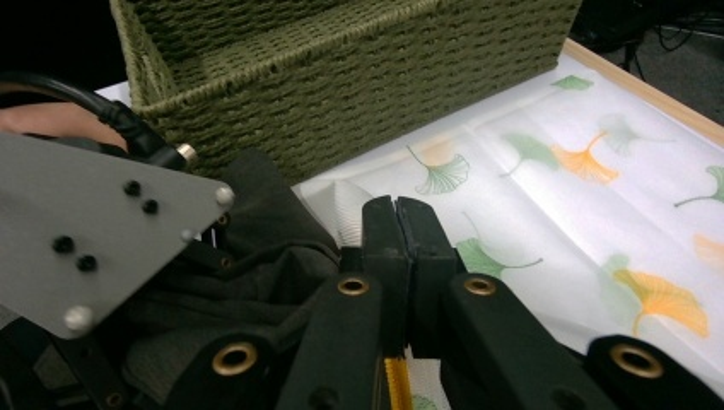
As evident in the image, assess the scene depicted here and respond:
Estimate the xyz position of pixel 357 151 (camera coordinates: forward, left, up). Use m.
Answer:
(0.335, 0.002, 0.049)

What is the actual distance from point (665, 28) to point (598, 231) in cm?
163.2

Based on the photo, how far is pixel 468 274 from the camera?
7.7 cm

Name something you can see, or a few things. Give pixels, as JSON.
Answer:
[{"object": "dark cloth", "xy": [256, 257]}, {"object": "sheet", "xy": [345, 209]}]

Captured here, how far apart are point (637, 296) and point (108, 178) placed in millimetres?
298

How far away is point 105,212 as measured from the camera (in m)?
0.097

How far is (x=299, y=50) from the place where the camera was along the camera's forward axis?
0.244 meters

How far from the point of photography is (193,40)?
442 millimetres

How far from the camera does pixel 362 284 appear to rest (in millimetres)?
73

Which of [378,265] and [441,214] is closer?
[378,265]

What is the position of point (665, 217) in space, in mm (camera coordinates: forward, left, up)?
(275, -228, -9)

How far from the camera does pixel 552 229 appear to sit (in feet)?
0.910

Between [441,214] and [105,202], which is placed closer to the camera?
[105,202]

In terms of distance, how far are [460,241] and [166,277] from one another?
198mm

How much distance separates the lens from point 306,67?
254 millimetres

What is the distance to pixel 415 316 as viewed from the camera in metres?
0.083

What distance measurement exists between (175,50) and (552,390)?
0.508 m
